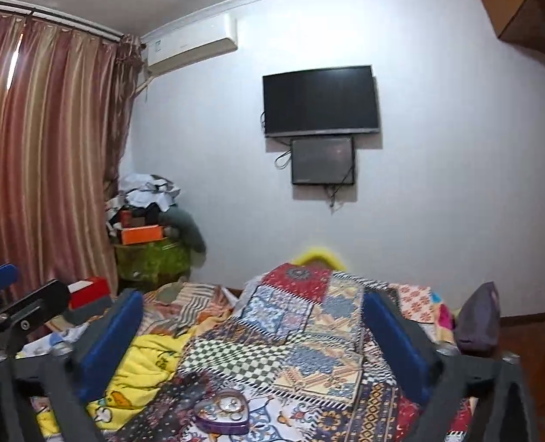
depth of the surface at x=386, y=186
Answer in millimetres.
1500 millimetres
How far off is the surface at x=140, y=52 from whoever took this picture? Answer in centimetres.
194.5 centimetres
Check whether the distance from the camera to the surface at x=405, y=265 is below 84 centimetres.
No
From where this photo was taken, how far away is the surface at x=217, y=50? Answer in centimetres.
171.2 centimetres
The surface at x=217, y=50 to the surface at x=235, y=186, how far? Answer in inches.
42.8 inches
